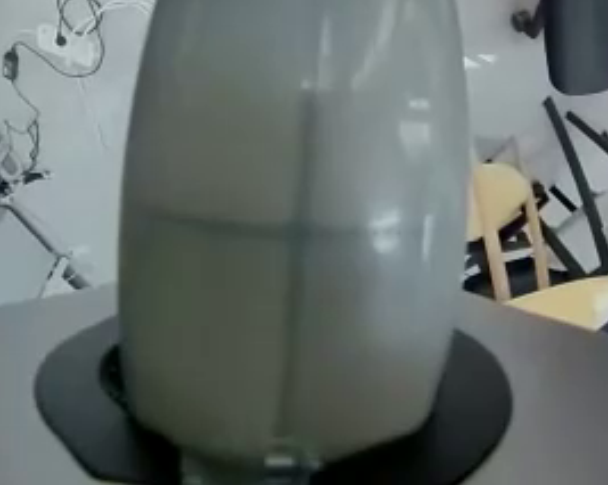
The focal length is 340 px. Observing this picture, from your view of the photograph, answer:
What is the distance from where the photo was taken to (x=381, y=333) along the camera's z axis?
5.6 cm

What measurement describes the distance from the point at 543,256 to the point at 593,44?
0.661m

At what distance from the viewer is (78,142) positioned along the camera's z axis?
1226mm

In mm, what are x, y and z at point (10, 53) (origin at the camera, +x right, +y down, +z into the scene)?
(-1076, -574, 860)

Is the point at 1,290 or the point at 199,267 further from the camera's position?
the point at 1,290

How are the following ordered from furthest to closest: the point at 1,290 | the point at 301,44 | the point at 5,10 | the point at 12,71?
the point at 1,290 → the point at 12,71 → the point at 5,10 → the point at 301,44

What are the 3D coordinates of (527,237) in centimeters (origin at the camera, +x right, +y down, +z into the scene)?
(112.0, 4.8, 166.0)

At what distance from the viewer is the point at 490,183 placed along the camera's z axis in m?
0.989

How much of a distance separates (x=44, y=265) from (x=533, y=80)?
2704mm

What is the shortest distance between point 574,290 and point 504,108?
0.726m

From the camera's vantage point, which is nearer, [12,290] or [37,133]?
[37,133]

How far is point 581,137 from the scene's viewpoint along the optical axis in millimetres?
1170

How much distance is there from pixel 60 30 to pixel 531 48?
155.1 centimetres

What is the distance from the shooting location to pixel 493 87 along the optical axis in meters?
0.994

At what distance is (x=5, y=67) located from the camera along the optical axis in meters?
0.894

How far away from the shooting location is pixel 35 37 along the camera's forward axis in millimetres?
822

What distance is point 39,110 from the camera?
1.088 m

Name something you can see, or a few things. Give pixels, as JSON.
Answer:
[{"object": "dustpan", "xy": [294, 137]}]
